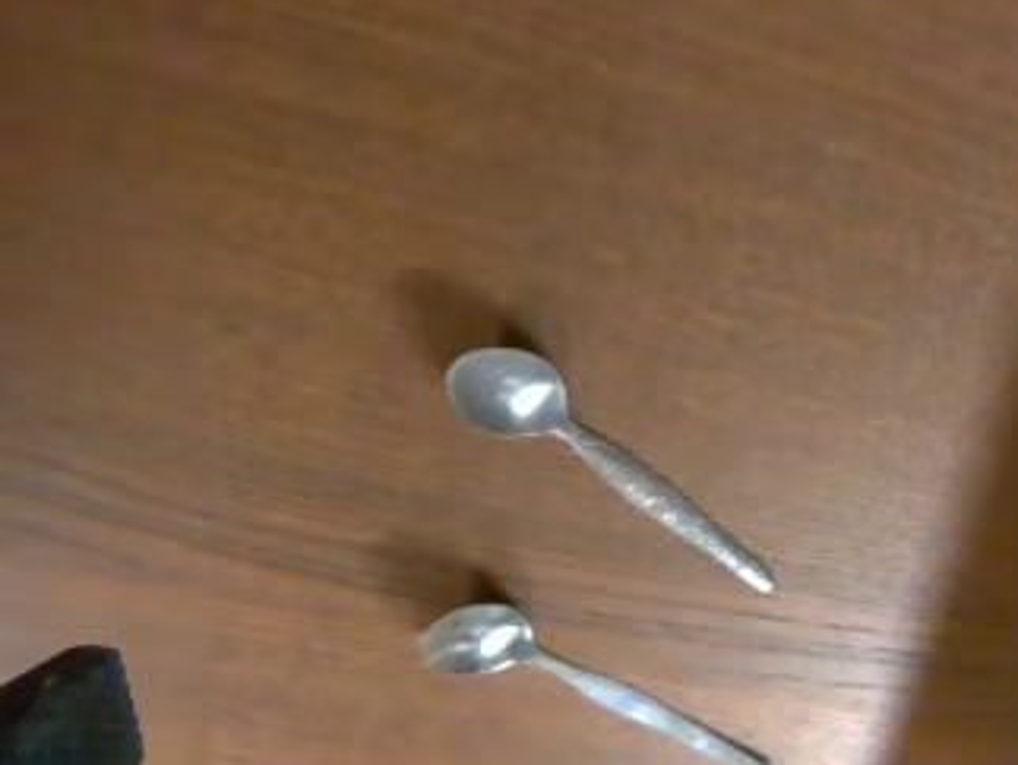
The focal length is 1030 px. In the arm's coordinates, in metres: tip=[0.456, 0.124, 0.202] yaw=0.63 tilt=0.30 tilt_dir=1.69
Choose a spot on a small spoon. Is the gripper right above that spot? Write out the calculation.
Small spoon: pixel (475, 643)
Where the gripper would land: (500, 313)
Gap right in the picture ≈ -0.009 m
Gap up in the picture ≈ -0.102 m
Picture right, in the arm's axes = (cos(yaw), sin(yaw)) = (cos(0.63), sin(0.63)) = (0.808, 0.589)
Picture up, in the arm's axes = (-sin(yaw), cos(yaw)) = (-0.589, 0.808)
Move = gap right × picture right + gap up × picture up = -0.009 × (0.808, 0.589) + (-0.102) × (-0.589, 0.808) = (0.053, -0.088) m
Goal = tip + move = (0.456, 0.124) + (0.053, -0.088) = (0.509, 0.036) m
Length of the move = √(0.053² + (-0.088)²) = 0.103 m
Lined up (within 0.02 m)? 0.103 ≥ 0.02, so no
